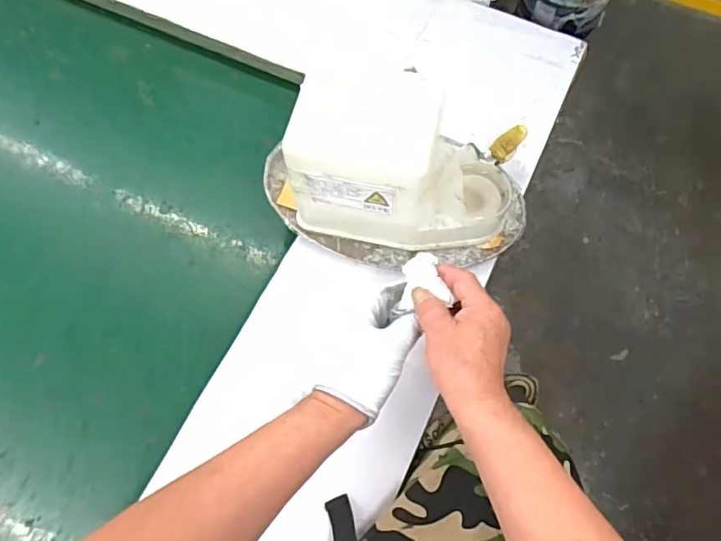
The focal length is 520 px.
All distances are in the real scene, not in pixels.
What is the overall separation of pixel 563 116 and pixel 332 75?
1.308 m

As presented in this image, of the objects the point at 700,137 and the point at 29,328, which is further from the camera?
the point at 700,137

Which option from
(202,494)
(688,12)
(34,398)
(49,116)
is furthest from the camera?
(688,12)

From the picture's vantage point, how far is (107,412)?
65.7 centimetres

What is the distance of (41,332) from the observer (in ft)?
2.348

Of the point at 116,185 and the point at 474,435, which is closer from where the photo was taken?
the point at 474,435

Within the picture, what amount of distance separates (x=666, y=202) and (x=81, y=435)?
1.606 m

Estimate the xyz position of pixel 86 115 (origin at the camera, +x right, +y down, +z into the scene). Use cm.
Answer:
(-41.9, -23.9, 84.0)

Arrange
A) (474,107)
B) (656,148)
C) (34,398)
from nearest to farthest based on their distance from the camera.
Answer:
(34,398), (474,107), (656,148)

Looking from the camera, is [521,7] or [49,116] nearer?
[49,116]

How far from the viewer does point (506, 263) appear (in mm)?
1489

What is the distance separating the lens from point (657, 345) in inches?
53.28

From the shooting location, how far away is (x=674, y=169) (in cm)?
158.6

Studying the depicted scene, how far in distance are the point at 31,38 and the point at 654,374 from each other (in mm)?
1547

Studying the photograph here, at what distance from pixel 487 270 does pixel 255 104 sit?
456mm

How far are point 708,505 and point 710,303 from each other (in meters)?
0.530

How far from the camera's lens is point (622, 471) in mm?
1266

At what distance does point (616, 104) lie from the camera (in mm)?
1670

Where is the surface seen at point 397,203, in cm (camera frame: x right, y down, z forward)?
(4.0, -7.2, 55.6)

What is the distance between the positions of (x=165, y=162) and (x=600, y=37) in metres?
1.614

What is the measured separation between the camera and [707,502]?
1.209 metres

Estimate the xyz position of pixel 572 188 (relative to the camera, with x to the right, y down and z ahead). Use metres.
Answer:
(0.662, -0.256, 1.573)

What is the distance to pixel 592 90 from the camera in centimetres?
167.3
